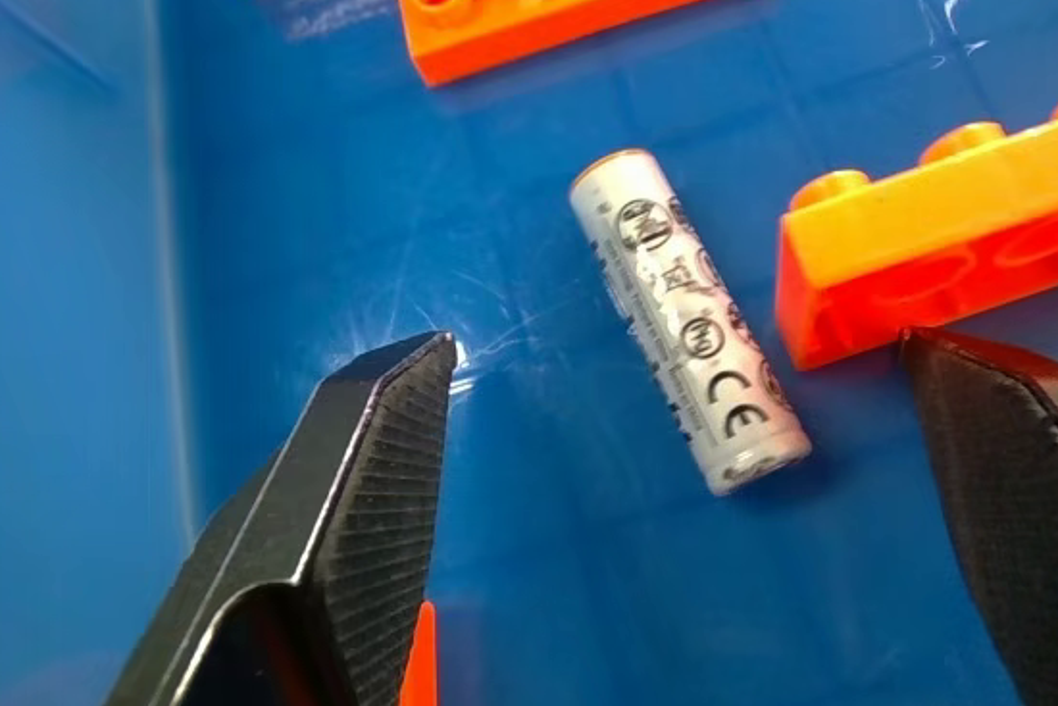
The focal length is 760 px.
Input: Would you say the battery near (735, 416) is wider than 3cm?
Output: no
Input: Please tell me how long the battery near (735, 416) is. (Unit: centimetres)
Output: 5.0cm
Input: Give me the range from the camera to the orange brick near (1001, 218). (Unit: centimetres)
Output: 8.4cm
